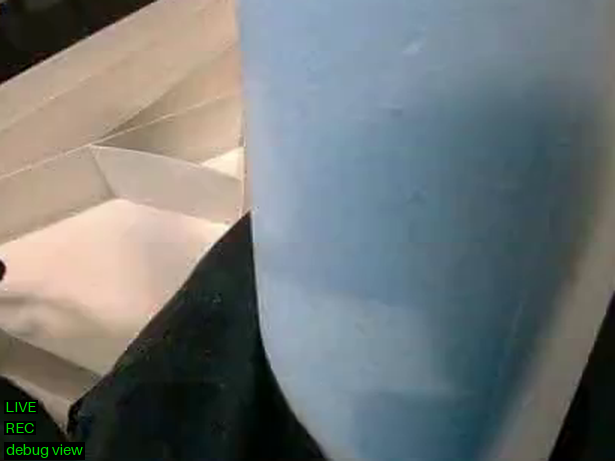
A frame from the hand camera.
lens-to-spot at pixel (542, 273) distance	54 millimeters.
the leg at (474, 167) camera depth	48 millimeters.
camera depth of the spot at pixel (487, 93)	45 millimeters.
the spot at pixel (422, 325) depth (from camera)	57 millimeters.
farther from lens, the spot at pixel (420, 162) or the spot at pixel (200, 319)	The spot at pixel (200, 319).
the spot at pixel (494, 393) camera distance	62 millimeters.
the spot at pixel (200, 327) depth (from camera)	73 millimeters.
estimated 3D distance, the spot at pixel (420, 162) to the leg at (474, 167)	4 millimeters.
